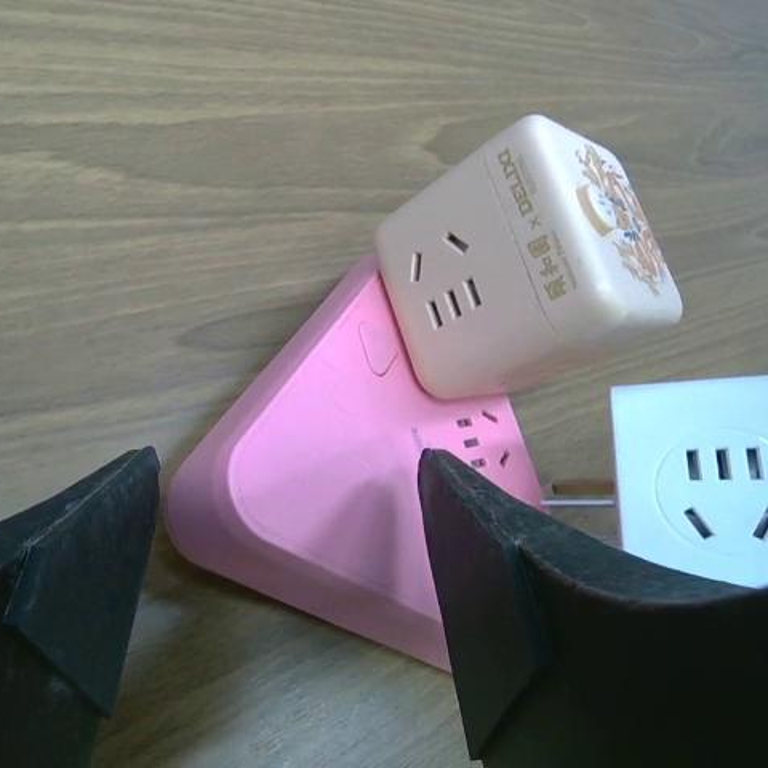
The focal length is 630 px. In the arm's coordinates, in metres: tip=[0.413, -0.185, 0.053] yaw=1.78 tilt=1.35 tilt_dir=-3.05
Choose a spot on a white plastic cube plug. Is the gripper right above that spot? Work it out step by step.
White plastic cube plug: pixel (524, 268)
Where the gripper would land: (288, 461)
Gap right in the image ≈ 0.042 m
Gap up in the image ≈ 0.041 m
Image right, in the arm's axes = (cos(yaw), sin(yaw)) = (cos(1.78), sin(1.78)) = (-0.208, 0.978)
Image up, in the arm's axes = (-sin(yaw), cos(yaw)) = (-0.978, -0.208)
Move = gap right * image right + gap up * image up = 0.042 * (-0.208, 0.978) + 0.041 * (-0.978, -0.208) = (-0.049, 0.033) m
Goal = tip + move = (0.413, -0.185) + (-0.049, 0.033) = (0.364, -0.152) m
Length of the move = sqrt((-0.049)^2 + 0.033^2) = 0.059 m
Lined up (within 0.02 m)? 0.059 >= 0.02, so no
